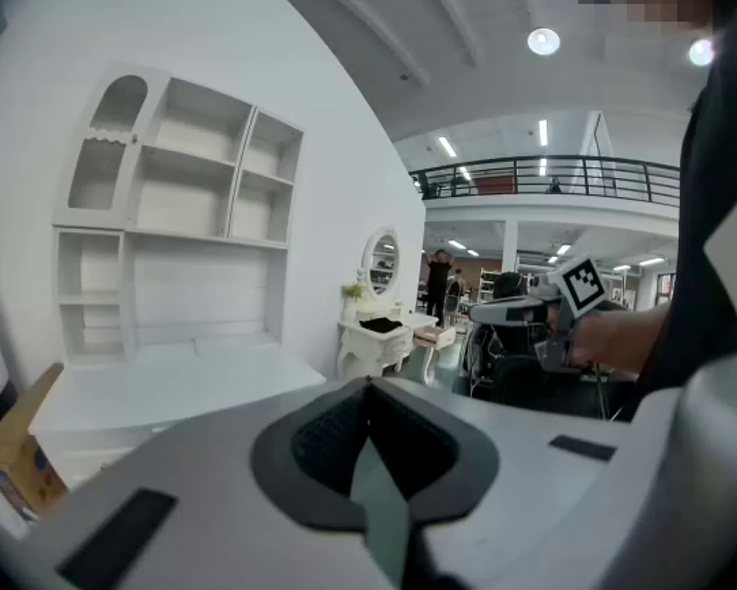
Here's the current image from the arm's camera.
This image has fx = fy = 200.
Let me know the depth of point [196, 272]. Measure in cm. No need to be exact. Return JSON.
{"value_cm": 78}
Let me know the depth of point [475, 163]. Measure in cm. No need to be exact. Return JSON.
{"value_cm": 355}
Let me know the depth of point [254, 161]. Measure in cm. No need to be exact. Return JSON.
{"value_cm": 86}
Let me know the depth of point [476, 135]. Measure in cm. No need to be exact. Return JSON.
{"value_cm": 324}
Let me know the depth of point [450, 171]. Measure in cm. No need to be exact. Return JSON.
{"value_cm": 388}
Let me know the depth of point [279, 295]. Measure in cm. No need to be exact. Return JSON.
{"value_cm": 98}
